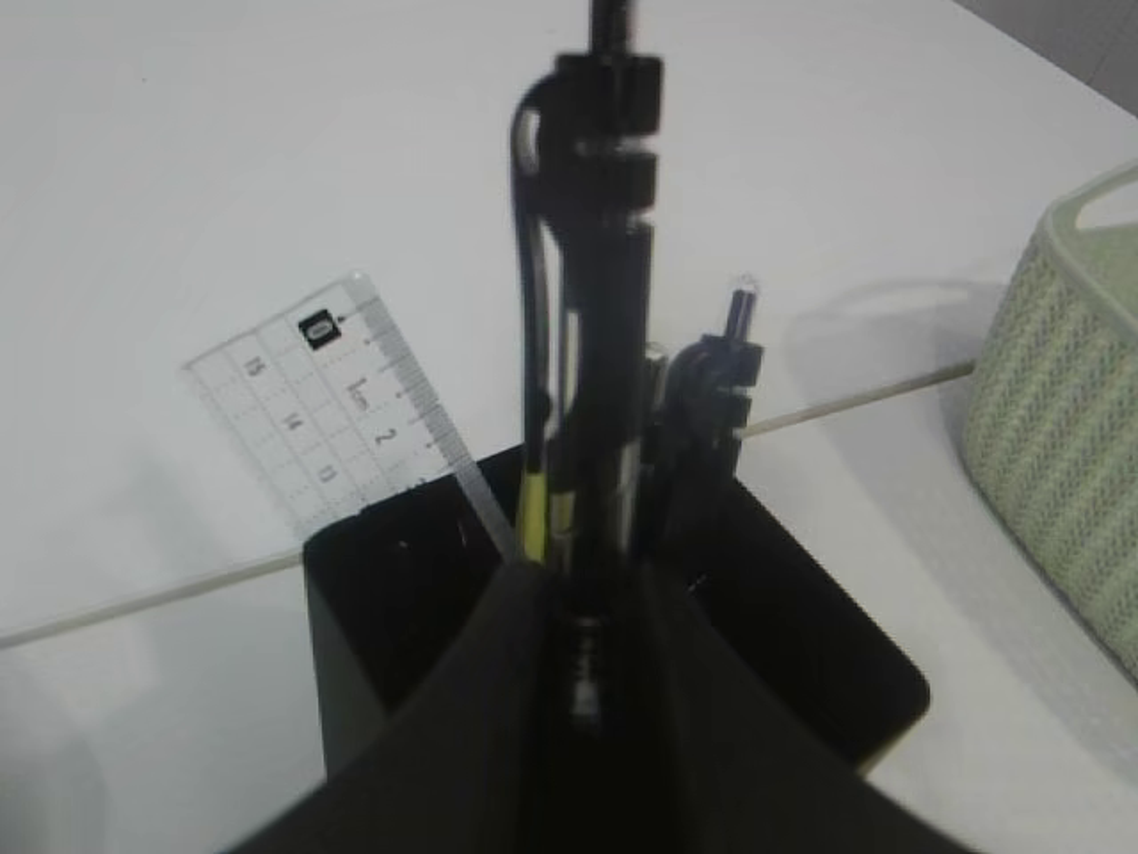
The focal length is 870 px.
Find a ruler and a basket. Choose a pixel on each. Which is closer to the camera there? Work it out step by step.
Ruler: pixel (322, 392), depth ~ 13.1 cm
Basket: pixel (1053, 410), depth ~ 26.1 cm
Depths: 13.1 < 26.1
Closer: ruler
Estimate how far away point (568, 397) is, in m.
0.096
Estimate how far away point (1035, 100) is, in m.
0.559
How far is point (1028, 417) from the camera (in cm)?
27.1
